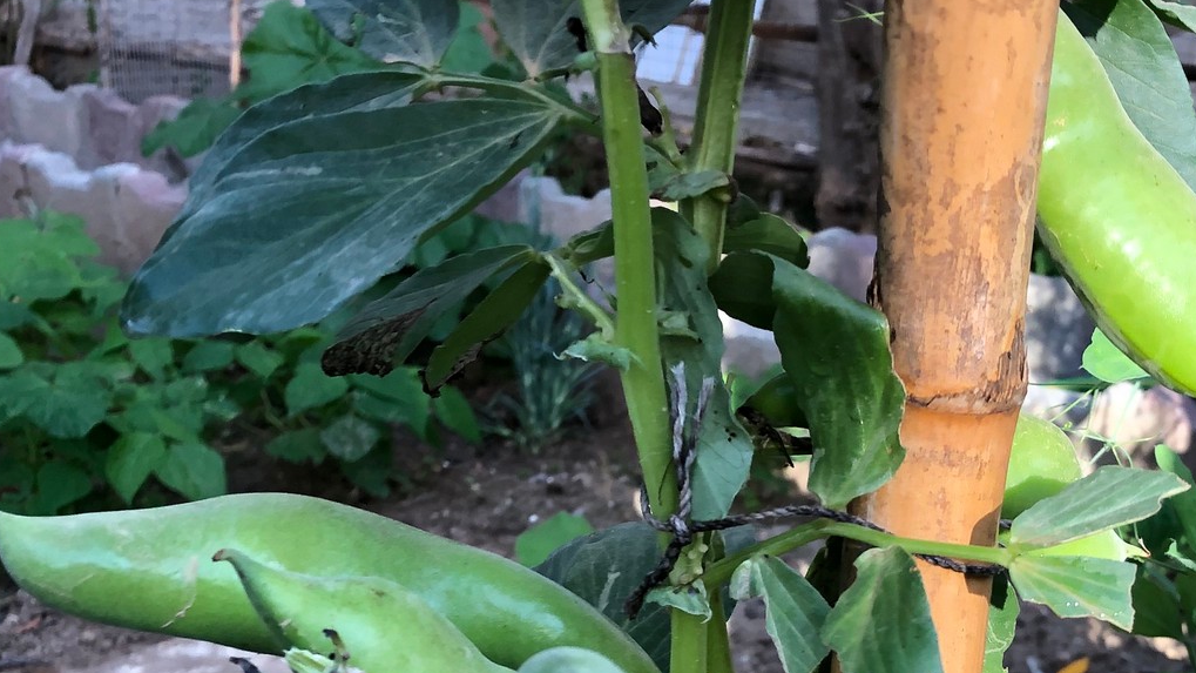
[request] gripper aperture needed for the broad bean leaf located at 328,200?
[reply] 1.6 inches
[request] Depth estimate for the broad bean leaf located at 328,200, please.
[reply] 18.5 inches
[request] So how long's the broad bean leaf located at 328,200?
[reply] 3.6 inches
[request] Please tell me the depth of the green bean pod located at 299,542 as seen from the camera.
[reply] 18.9 inches
